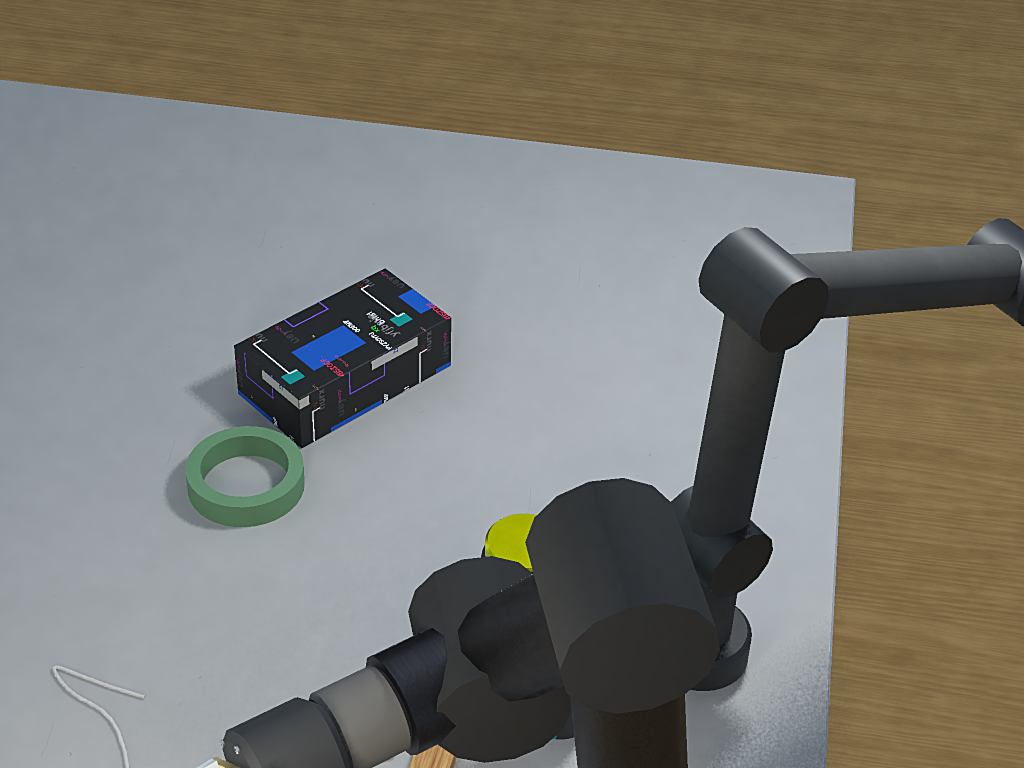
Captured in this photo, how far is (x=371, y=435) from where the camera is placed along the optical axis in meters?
1.750

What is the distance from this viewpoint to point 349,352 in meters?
1.742

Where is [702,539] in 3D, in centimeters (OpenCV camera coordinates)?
(14.2, 11.6, 144.8)

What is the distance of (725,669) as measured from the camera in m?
1.521

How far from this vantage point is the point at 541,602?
3.505 feet

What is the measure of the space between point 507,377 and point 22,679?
532 mm

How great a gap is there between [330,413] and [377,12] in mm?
2401

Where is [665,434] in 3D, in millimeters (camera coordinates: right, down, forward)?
(139, 46, 1762)

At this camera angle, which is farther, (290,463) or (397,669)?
(290,463)

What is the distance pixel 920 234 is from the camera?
11.415 ft

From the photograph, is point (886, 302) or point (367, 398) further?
point (367, 398)

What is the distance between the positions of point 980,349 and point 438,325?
5.556 ft

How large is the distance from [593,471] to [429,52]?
7.552 feet

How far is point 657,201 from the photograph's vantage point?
2.030 meters

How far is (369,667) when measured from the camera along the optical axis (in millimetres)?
1197

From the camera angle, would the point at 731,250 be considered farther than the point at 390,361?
No

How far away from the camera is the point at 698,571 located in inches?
57.20
